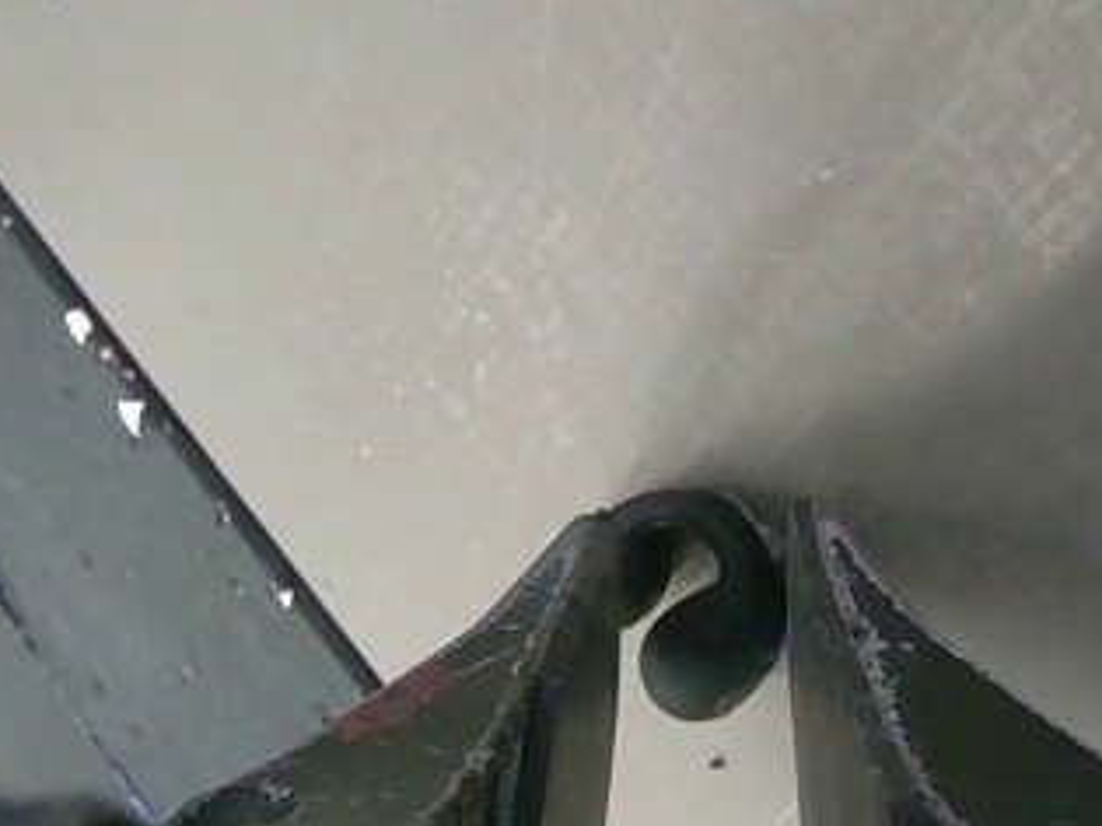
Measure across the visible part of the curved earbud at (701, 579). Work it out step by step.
True size ≈ 2.5 cm
Endpoints: (680, 490), (732, 708)
Size in the image = √((732 - 680)² + (708 - 490)²) = 224 px
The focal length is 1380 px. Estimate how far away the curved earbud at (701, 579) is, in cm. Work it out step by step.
Depth = focal length · true size / size in the image = 1380 · 2.5 / 224 = 15.4 cm
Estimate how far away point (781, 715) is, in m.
0.16
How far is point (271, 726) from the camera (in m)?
0.21
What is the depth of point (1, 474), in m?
0.23
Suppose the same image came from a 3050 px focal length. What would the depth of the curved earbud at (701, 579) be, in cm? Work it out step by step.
Depth = focal length · true size / size in the image = 3050 · 2.5 / 224 = 34.0 cm
